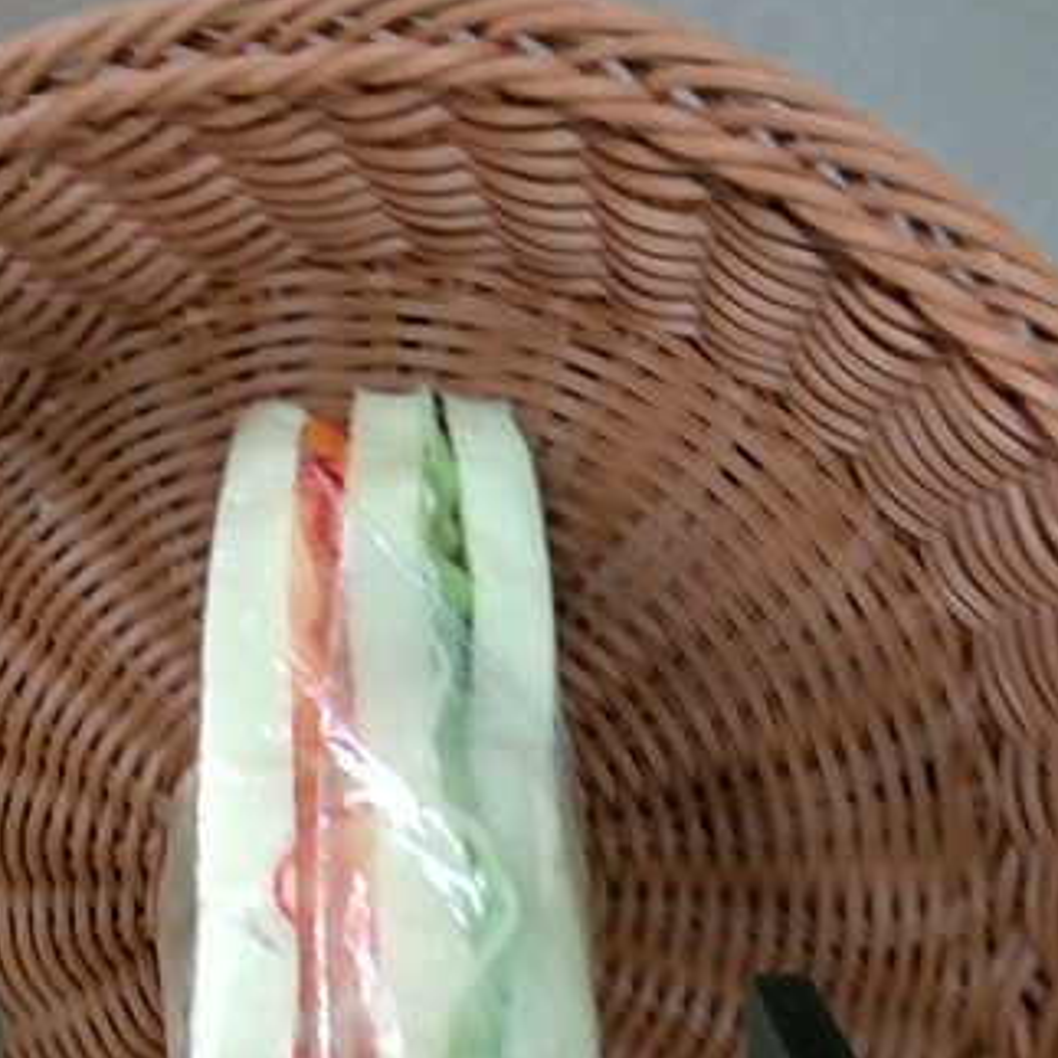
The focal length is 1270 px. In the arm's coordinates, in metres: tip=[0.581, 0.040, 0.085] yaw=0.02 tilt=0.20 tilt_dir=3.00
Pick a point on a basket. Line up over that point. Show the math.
Basket: pixel (948, 718)
Going straight down, the gripper lands at: (364, 940)
Error right in the picture ≈ 0.084 m
Error up in the picture ≈ 0.012 m
Picture right, in the arm's axes = (cos(yaw), sin(yaw)) = (cos(0.02), sin(0.02)) = (1.000, 0.020)
Picture up, in the arm's axes = (-sin(yaw), cos(yaw)) = (-0.020, 1.000)
Move = error right * picture right + error up * picture up = 0.084 * (1.000, 0.020) + 0.012 * (-0.020, 1.000) = (0.084, 0.014) m
New position = tip + move = (0.581, 0.040) + (0.084, 0.014) = (0.665, 0.054) m
Length of the move = sqrt(0.084^2 + 0.014^2) = 0.085 m
Lined up before moving (within 0.02 m)? 0.085 >= 0.02, so no
